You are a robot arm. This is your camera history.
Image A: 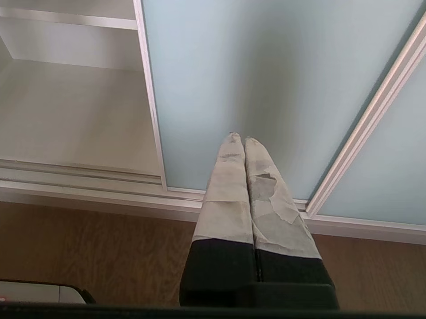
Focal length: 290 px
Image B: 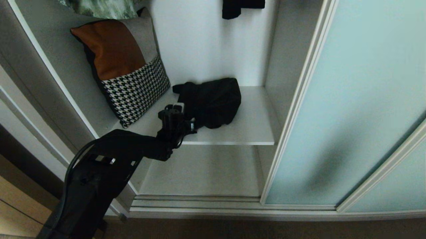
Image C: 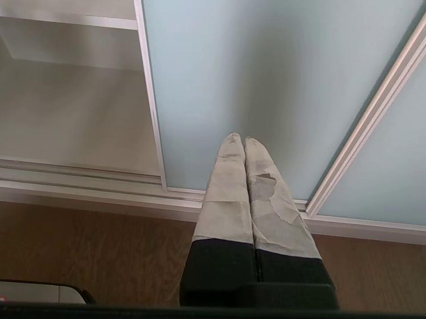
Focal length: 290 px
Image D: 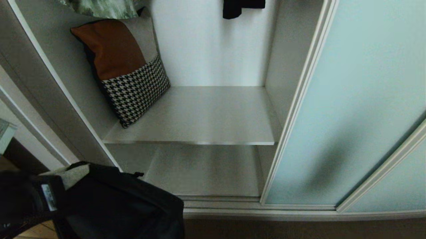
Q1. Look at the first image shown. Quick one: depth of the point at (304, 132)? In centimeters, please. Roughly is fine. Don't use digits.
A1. Fifty-five centimetres.

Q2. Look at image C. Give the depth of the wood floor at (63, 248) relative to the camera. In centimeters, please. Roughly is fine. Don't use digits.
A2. Seventy-four centimetres.

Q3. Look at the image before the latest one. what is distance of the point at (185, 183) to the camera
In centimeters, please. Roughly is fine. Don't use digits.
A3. Seventy-five centimetres.

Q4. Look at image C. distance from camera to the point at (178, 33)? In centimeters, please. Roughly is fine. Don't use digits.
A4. Forty-two centimetres.

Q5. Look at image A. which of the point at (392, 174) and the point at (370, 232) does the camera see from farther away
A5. The point at (370, 232).

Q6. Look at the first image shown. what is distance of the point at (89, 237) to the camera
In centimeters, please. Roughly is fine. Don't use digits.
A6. Seventy-six centimetres.

